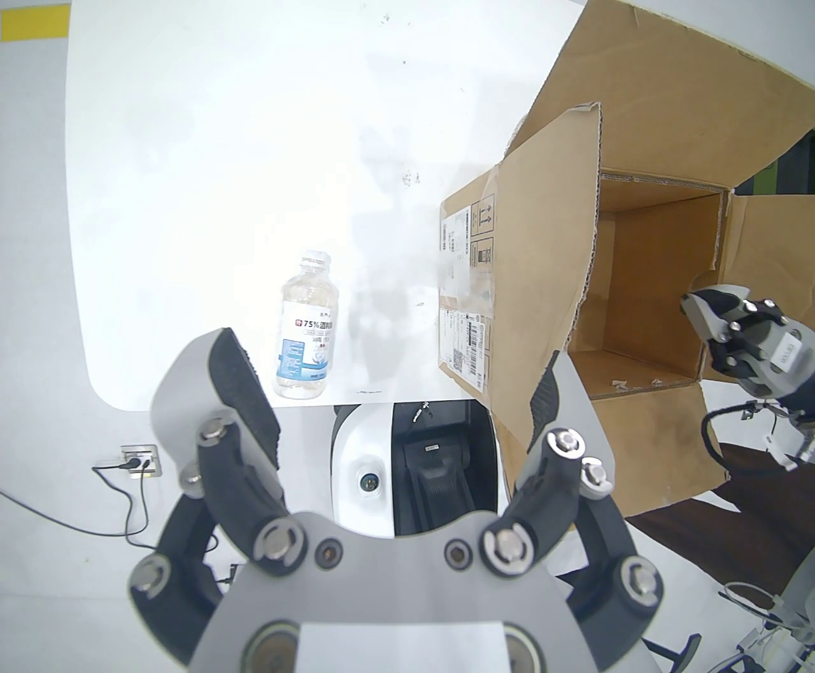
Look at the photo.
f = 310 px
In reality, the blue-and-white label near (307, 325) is 5.5 cm wide.
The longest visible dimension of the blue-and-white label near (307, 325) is 9.0 cm.
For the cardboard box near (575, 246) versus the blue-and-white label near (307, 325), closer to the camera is the cardboard box.
